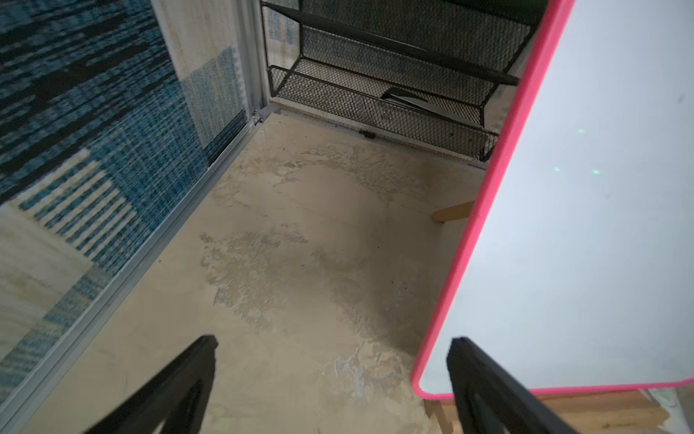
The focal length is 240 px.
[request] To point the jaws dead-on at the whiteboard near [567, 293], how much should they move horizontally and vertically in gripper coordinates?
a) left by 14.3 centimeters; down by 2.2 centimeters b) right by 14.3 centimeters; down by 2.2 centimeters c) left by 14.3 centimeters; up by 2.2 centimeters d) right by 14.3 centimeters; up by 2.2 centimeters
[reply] b)
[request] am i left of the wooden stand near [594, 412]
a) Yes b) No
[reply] a)
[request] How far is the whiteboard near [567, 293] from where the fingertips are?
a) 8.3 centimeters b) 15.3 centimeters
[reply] b)
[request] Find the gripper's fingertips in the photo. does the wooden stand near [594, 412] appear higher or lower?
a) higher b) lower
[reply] b)
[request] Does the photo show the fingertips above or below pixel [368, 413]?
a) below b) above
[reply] b)
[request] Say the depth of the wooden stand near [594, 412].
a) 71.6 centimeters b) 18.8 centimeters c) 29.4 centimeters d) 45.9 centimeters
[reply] b)
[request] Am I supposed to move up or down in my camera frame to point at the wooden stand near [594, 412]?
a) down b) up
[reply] a)
